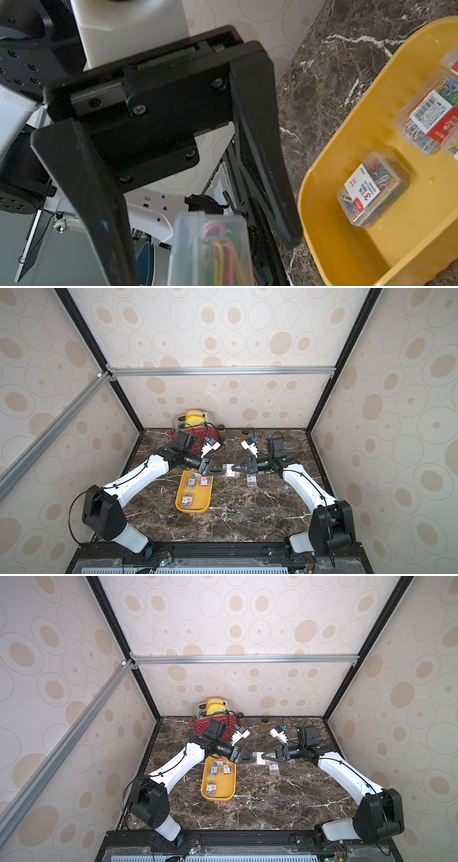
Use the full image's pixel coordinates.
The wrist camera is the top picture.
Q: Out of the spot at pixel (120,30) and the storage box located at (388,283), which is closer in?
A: The spot at pixel (120,30) is the nearer one.
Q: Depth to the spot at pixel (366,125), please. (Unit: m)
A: I'd estimate 0.388 m.
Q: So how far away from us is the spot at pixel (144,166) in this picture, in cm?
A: The camera is 19.0 cm from the spot at pixel (144,166).
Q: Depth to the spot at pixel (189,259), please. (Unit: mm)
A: Estimated at 101 mm.
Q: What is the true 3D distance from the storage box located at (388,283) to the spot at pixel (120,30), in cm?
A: I get 27.4 cm.
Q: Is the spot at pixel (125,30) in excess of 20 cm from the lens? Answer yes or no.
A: no
